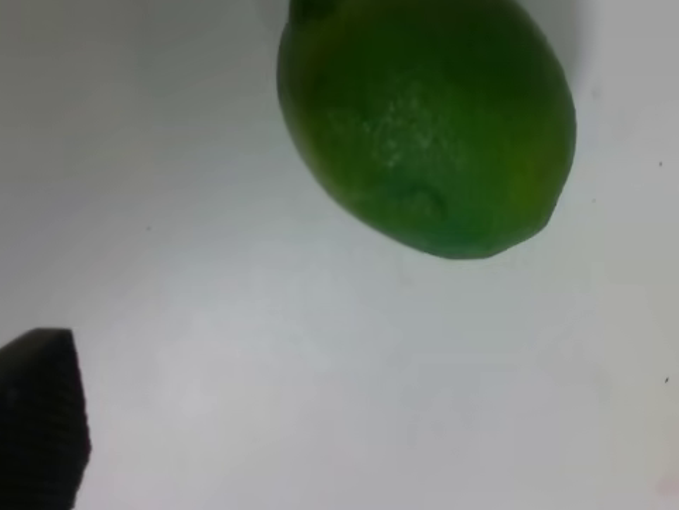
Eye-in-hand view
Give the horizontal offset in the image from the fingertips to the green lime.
left by 0.3 centimeters
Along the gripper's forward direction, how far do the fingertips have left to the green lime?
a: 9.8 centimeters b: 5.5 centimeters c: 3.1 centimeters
b: 5.5 centimeters
